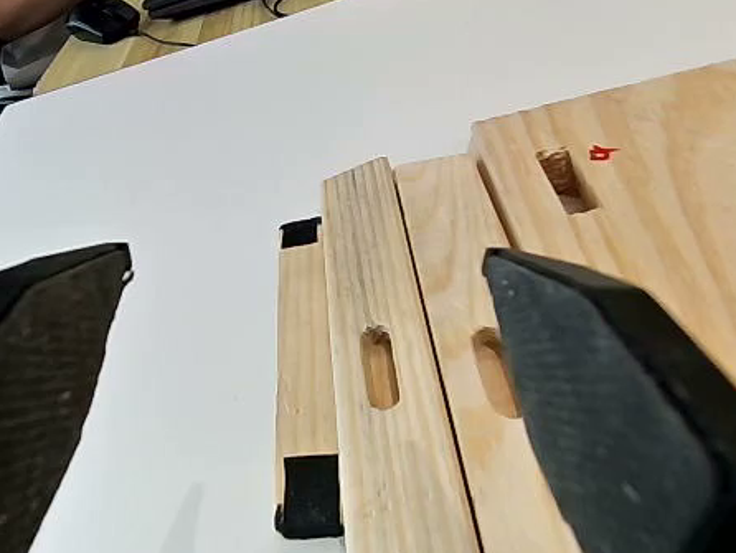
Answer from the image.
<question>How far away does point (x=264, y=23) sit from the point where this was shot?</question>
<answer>The camera is 41.5 centimeters from point (x=264, y=23).</answer>
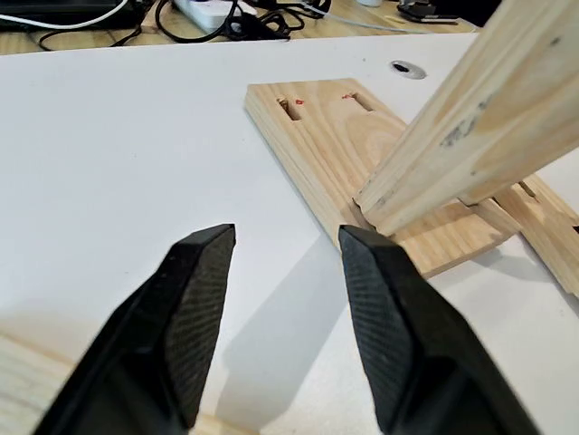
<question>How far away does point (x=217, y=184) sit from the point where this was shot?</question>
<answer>The camera is 22.0 centimeters from point (x=217, y=184).</answer>
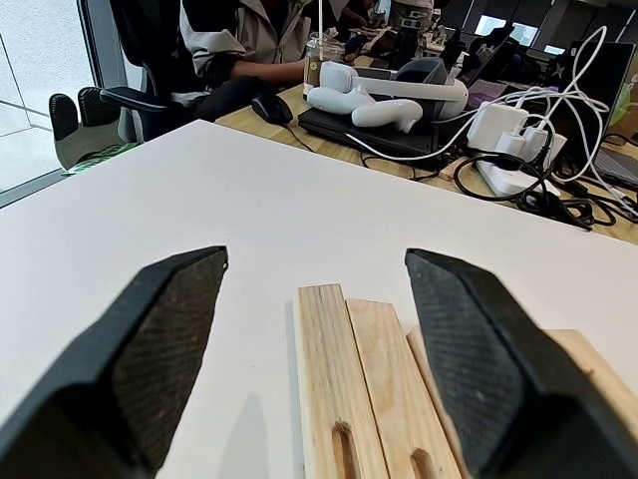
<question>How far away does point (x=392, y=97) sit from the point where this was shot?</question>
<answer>The camera is 56.3 centimeters from point (x=392, y=97).</answer>
